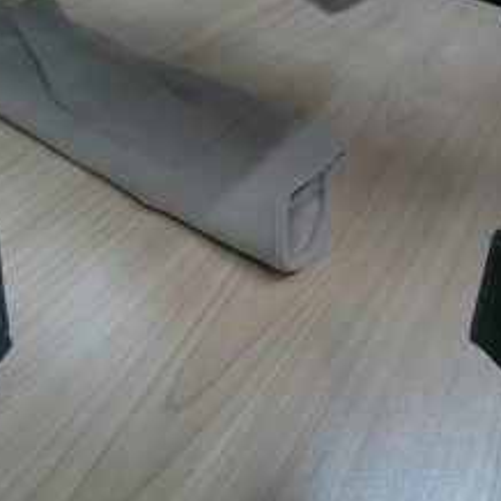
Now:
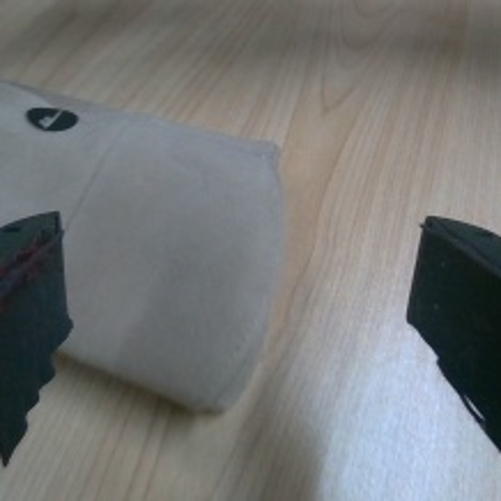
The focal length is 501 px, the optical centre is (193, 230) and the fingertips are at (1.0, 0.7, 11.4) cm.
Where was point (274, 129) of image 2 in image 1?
[348, 127]
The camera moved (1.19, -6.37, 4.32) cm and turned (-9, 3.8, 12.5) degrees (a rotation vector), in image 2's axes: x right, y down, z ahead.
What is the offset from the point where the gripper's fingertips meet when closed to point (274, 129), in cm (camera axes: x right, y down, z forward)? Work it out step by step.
Same point in image 1: (348, 127)
Lens distortion: small
Without the rotation = (348, 127) rotated by (9, -3.8, -12.5) degrees = (284, 15)
Disparity in y = 15 - 129 = -114 px
Pixels from centre = 15 - 230 = -215 px
Depth = (focal length * move down - pixels from centre * move ahead) / disparity = (501 * (-6.37) - (-215) * 4.32) / (-114) = (-3191.37 - (-928.8)) / (-114) = -2262.57 / (-114) = 19.8 cm
Right of the camera = (x - centre x) * depth / focal length = (274 - 193) * 19.8 / 501 = 3.2 cm
Down from the camera = (y - centre y) * depth / focal length = (129 - 230) * 19.8 / 501 = -4.0 cm
From the fingertips = (right, down, depth) - fingertips = (3.2, -4.0, 19.8) - (1.0, 0.7, 11.4) = (2.2, -4.7, 8.4) cm
Is that point where the fingertips would close? no
